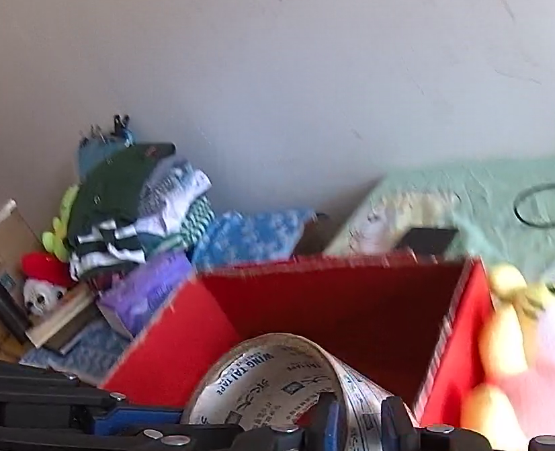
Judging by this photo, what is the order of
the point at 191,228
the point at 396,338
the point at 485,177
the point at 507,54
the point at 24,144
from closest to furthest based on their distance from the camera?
the point at 396,338, the point at 507,54, the point at 485,177, the point at 191,228, the point at 24,144

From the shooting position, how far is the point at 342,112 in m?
0.788

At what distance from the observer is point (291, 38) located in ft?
2.480

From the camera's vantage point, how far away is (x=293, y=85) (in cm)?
81.0

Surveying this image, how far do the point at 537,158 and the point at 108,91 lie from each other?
89.7cm

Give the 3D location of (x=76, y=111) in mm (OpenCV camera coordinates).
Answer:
(-521, -297, 1199)

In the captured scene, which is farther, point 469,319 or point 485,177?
point 485,177

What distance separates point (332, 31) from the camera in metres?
0.711

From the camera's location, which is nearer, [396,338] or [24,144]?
[396,338]

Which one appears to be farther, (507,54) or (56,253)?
(56,253)

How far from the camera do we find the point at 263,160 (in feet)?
3.100

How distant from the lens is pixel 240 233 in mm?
898

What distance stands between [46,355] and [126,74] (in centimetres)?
59.1

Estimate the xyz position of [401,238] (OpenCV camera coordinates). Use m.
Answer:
(0.151, 0.015, 0.601)

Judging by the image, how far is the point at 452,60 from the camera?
635 millimetres

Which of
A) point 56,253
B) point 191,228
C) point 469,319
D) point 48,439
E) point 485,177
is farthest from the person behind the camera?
point 56,253

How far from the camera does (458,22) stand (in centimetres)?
59.7

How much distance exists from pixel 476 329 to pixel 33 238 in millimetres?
1271

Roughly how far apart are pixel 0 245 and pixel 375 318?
1.144 m

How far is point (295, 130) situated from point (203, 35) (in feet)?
0.794

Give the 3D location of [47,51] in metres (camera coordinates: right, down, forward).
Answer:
(-0.592, -0.445, 1.124)

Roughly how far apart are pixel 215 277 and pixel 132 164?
46.6 centimetres

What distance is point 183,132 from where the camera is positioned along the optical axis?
1.021m
